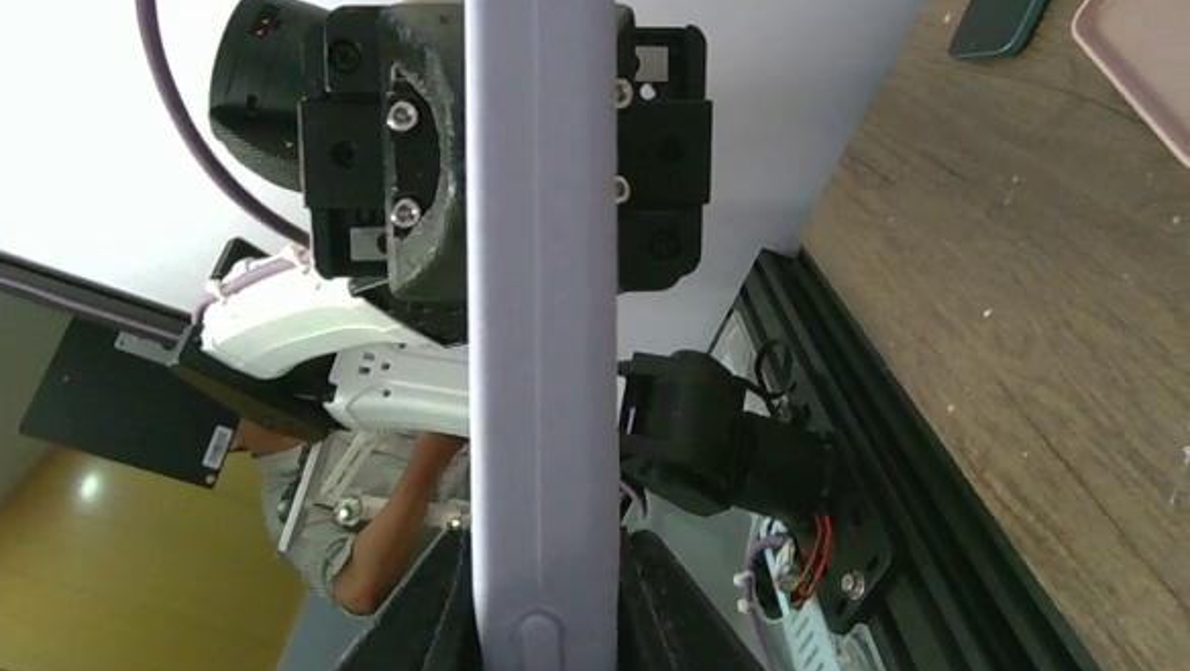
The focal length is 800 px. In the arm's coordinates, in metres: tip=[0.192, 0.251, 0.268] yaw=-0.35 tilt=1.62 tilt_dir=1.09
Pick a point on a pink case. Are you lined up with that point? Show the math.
Pink case: pixel (1133, 23)
Going straight down, the gripper lands: right of the image
Offset right in the image ≈ 0.173 m, ignoring height (the point only appears left of the landing spot because of the viewpoint)
Offset up in the image ≈ 0.333 m
Image right, in the arm's axes = (cos(yaw), sin(yaw)) = (cos(-0.35), sin(-0.35)) = (0.939, -0.343)
Image up, in the arm's axes = (-sin(yaw), cos(yaw)) = (0.343, 0.939)
Move = offset right × image right + offset up × image up = 0.173 × (0.939, -0.343) + 0.333 × (0.343, 0.939) = (0.277, 0.253) m
Goal = tip + move = (0.192, 0.251) + (0.277, 0.253) = (0.469, 0.504) m
Distance to move = √(0.277² + 0.253²) = 0.375 m
Lined up (within 0.02 m)? 0.375 ≥ 0.02, so no
